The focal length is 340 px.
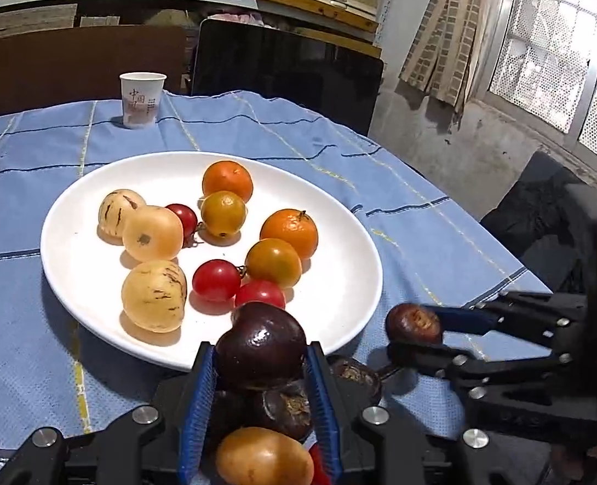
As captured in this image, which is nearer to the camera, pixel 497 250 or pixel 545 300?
pixel 545 300

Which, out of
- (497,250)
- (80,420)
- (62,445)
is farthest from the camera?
(497,250)

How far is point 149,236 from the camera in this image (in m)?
0.207

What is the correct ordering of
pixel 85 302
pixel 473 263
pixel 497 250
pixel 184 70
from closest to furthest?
pixel 85 302, pixel 473 263, pixel 497 250, pixel 184 70

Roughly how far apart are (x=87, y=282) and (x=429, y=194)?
1.574 feet

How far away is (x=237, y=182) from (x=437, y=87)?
1470mm

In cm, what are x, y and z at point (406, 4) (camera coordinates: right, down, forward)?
(63.9, -133.0, 147.0)

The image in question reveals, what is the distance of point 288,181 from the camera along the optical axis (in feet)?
1.135

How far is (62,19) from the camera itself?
2.729 ft

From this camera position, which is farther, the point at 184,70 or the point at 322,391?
the point at 184,70

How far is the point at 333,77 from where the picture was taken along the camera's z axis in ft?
5.012

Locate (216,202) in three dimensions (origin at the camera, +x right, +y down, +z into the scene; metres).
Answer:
(-0.064, -0.032, 0.260)

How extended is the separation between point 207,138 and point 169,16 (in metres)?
1.069

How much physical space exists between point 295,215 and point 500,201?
55.95 inches

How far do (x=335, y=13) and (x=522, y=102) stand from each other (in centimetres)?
98.0

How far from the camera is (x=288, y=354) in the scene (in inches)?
4.42

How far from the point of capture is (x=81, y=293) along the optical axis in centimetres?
16.9

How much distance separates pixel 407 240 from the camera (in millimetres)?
380

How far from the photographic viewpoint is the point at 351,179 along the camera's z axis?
47.6 centimetres

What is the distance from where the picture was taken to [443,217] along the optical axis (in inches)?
18.05

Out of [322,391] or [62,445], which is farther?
[322,391]

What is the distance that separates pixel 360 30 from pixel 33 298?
6.113ft

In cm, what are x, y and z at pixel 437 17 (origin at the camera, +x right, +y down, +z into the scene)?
(71.8, -111.4, 128.8)
